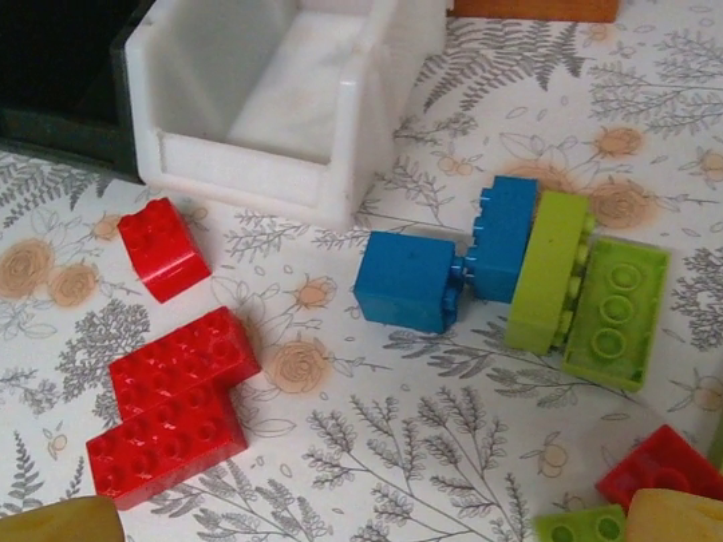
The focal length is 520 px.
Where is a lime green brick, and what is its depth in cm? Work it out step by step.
Location: (615, 311)
Endpoints: (576, 305), (655, 322)
Size in pixels = sqrt((655 - 576)^2 + (322 - 305)^2) = 81 px
Actual size ≈ 3.3 cm
Depth = focal length * actual size / size in pixels = 520 * 3.3 / 81 = 21.2 cm
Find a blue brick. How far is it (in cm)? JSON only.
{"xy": [405, 281], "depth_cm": 22.2}
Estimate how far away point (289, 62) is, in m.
0.329
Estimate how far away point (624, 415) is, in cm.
21.5
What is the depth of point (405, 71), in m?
0.272
